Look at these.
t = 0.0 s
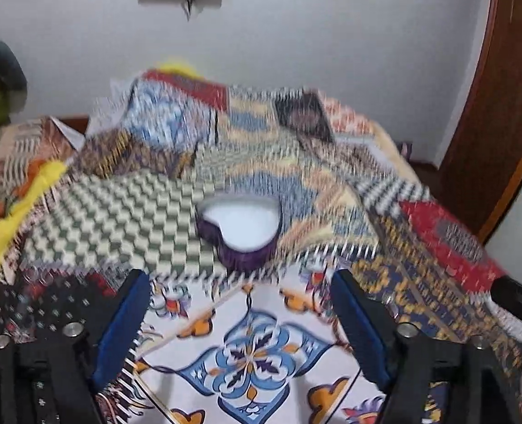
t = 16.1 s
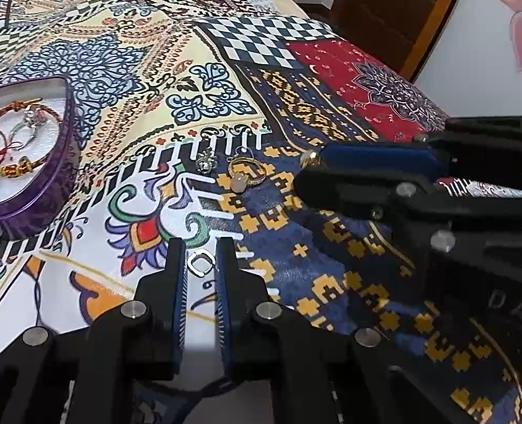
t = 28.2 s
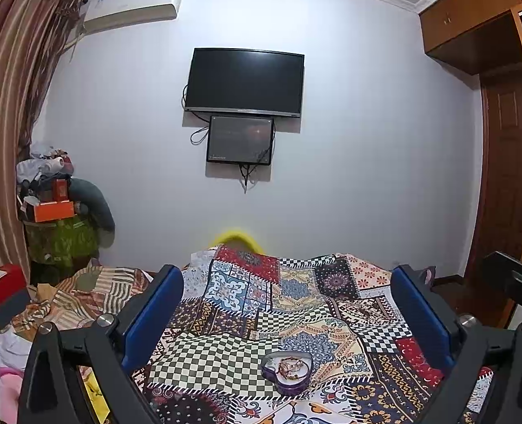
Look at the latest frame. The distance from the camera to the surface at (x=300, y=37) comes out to fifty-six inches.
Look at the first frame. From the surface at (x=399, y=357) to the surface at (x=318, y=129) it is twenty-eight inches.
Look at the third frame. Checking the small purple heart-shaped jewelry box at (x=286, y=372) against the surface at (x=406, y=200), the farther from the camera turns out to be the surface at (x=406, y=200).
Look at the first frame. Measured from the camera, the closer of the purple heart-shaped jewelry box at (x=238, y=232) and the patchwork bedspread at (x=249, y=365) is the patchwork bedspread.
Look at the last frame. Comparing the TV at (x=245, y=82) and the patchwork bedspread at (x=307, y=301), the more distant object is the TV.
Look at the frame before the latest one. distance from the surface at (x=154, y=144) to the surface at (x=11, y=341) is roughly five inches
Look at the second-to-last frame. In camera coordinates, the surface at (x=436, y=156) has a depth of four inches.
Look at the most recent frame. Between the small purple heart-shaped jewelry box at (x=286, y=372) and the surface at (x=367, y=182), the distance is fifty-nine inches.
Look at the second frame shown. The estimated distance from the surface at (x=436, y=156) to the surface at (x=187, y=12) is thirteen inches.
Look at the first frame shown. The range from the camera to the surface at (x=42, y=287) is nine inches.
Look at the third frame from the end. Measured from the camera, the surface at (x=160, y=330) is eight inches away.
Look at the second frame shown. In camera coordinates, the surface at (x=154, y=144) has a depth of six inches.
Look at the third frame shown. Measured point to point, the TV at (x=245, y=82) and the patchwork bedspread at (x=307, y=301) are fifty inches apart.
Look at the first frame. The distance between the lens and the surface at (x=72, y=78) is forty-three inches.
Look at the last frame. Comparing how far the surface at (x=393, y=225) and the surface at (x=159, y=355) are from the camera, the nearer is the surface at (x=159, y=355).
